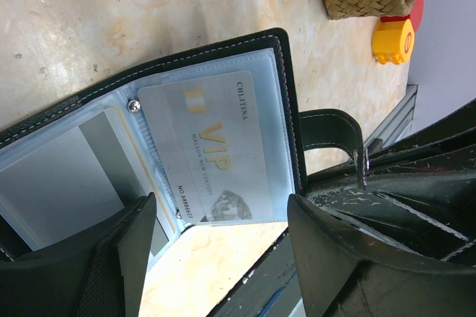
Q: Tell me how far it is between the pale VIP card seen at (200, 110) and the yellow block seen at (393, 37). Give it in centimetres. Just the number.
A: 31.6
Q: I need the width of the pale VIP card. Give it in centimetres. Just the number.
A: 5.2
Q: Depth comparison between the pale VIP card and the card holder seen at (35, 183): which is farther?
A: pale VIP card
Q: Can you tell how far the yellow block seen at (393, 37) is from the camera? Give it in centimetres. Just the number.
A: 33.9
